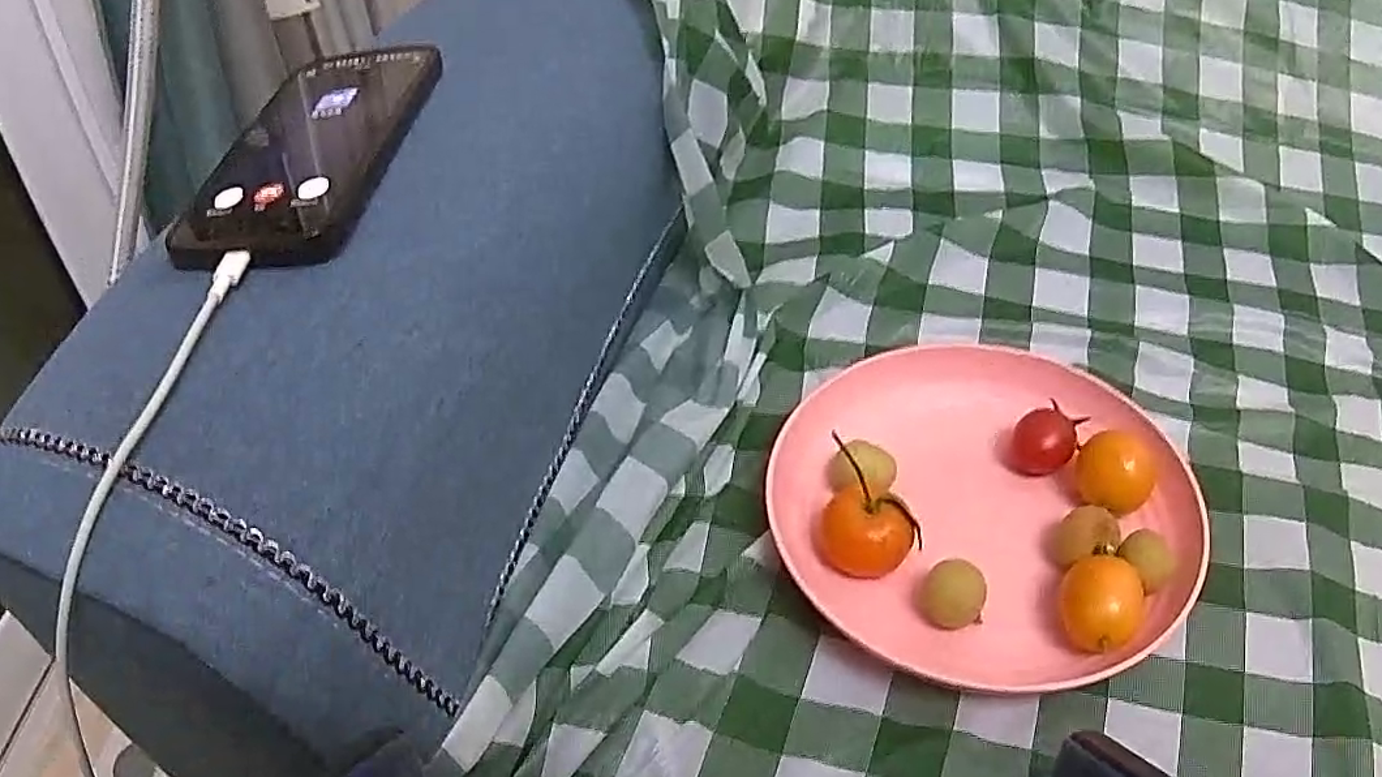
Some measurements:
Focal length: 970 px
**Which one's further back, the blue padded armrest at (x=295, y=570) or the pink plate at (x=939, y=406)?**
The pink plate.

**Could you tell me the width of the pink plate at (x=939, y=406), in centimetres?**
19.6 centimetres.

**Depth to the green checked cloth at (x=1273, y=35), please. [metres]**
0.561 metres.

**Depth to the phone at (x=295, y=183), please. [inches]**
13.0 inches.

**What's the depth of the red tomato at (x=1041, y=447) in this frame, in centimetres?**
43.2 centimetres.

